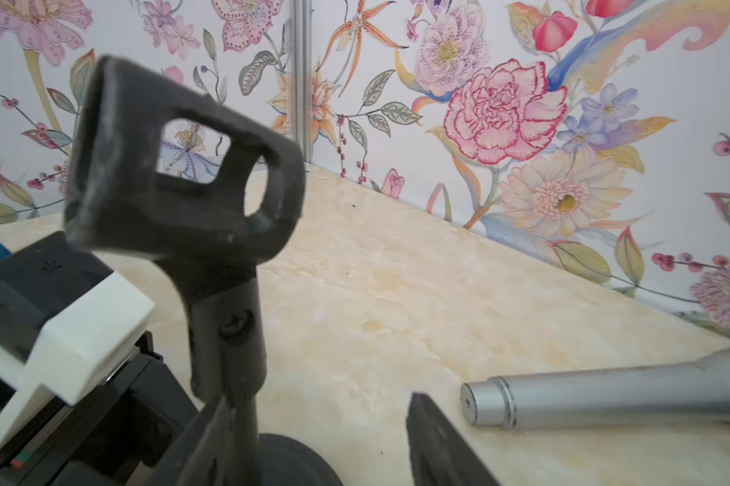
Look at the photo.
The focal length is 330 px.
### The gripper needs to line up with the silver microphone; what side-to-side move does that take?
1: 23 cm left
2: 23 cm right
2: 23 cm right

### How much further along its pointing direction must the tool tip go to reach the level of the silver microphone?
1: 4 cm
2: 21 cm
3: 46 cm
4: 10 cm
4: 10 cm

